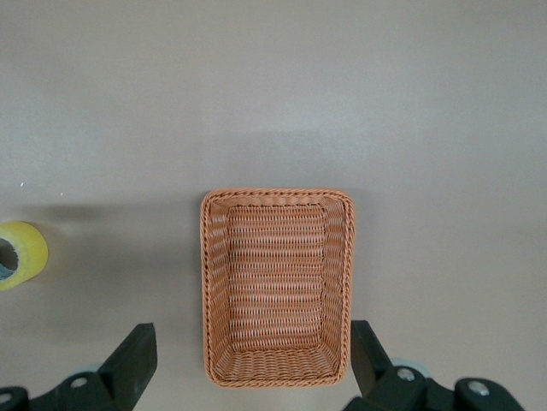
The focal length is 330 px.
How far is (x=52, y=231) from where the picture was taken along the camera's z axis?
0.574 m

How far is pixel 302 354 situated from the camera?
1.966 ft

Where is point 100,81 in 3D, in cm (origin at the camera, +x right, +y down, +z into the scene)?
(-28.7, -20.5, 53.8)

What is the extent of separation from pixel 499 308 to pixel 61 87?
2.833 ft

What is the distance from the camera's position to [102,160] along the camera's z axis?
557mm

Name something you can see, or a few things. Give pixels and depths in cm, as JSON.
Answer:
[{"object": "basket", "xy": [279, 196], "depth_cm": 53.0}, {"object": "tape", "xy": [19, 254], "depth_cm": 52.2}]

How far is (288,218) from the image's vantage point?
22.61 inches

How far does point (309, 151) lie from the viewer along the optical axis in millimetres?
563

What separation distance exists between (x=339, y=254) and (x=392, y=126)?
0.235 m

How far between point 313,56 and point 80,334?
636 millimetres

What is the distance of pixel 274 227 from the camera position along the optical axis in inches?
22.69

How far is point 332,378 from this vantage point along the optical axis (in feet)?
1.823

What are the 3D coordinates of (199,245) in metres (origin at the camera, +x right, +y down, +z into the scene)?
(-0.134, 0.068, 0.582)

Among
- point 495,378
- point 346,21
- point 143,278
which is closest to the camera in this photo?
point 346,21

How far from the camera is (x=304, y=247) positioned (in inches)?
22.92

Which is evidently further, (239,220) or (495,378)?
(495,378)

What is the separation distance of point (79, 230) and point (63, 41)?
311 mm

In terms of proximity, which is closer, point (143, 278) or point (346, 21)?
point (346, 21)
